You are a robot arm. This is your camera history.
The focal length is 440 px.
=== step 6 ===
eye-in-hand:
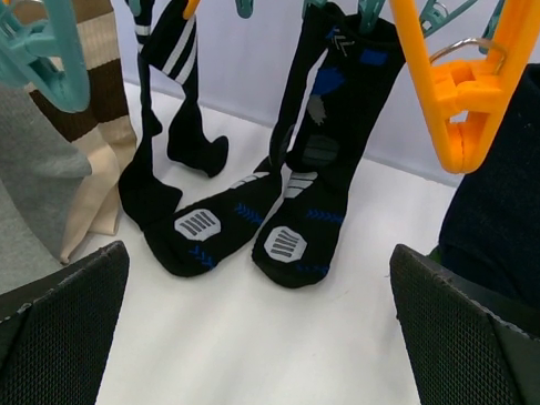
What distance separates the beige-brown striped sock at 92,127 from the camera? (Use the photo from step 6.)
approximately 43.1 centimetres
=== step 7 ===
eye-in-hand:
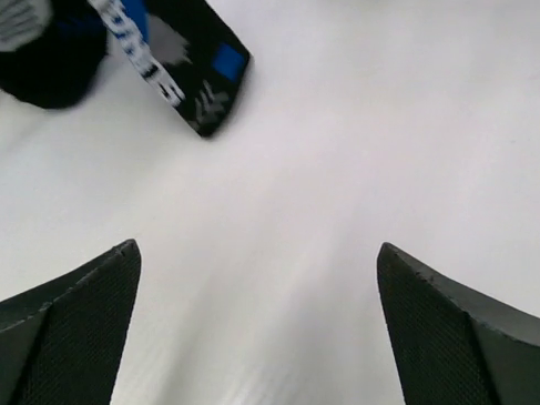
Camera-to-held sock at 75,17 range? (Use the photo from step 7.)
approximately 26.1 centimetres
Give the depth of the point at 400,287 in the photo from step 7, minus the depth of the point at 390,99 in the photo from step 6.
-45.9 centimetres
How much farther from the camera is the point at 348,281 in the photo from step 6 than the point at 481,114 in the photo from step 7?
19.2 centimetres
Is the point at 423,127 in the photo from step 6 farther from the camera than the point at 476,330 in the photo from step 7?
yes
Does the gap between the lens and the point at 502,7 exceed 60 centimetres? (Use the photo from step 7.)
no
